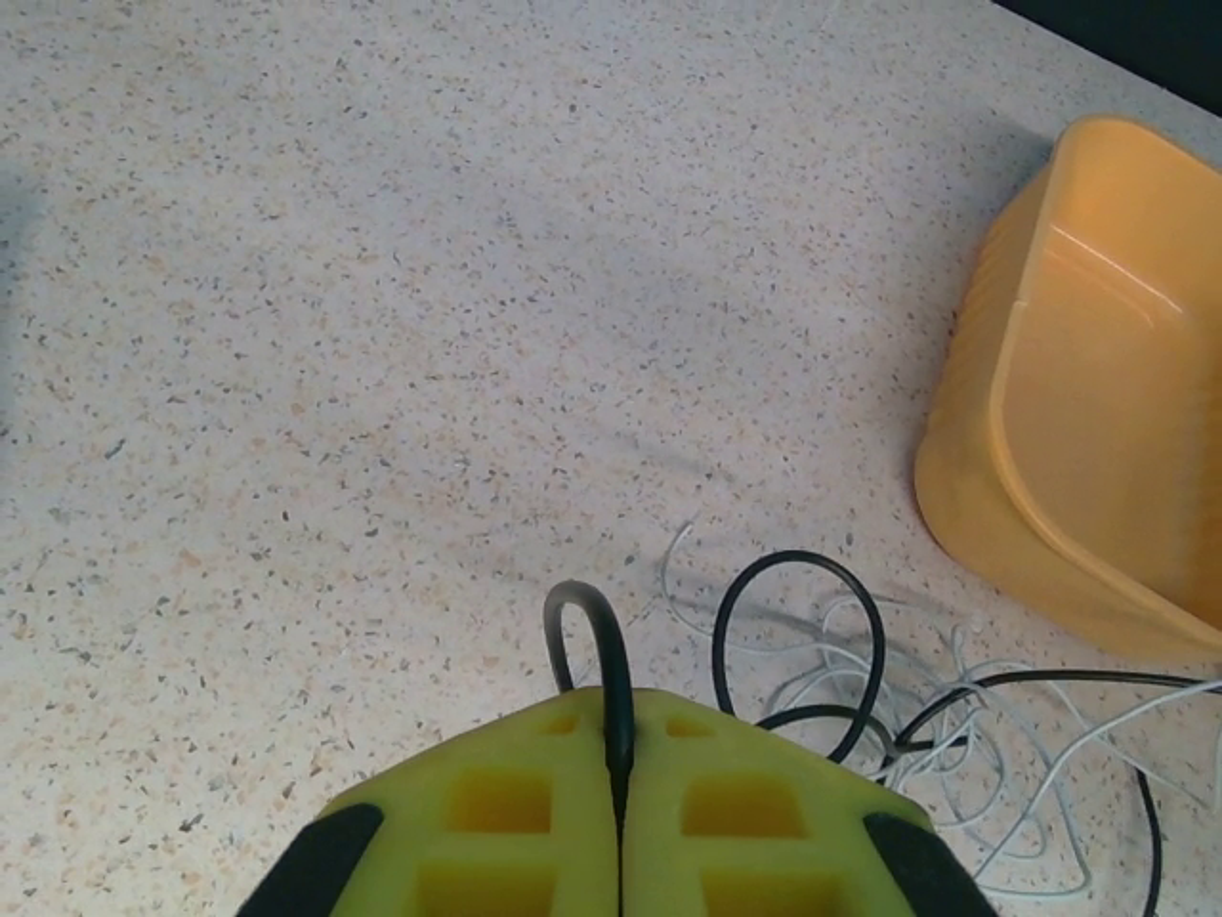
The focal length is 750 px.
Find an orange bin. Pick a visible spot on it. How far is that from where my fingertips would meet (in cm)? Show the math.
Where the fingertips would meet: at (621, 730), depth ≈ 9.3 cm
Orange bin: at (1072, 449), depth ≈ 35.0 cm
Forward = object depth − fingertip depth = 35.0 − 9.3 = 25.7 cm
Right of the fingertips ≈ 21.8 cm
Down from the fingertips ≈ -3.8 cm
Straight-line distance = √(forward² + right² + down²) = √(25.7² + 21.8² + (-3.8)²) = 33.9 cm
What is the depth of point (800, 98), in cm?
39.4
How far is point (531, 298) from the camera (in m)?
0.30
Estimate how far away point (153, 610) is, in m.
0.23
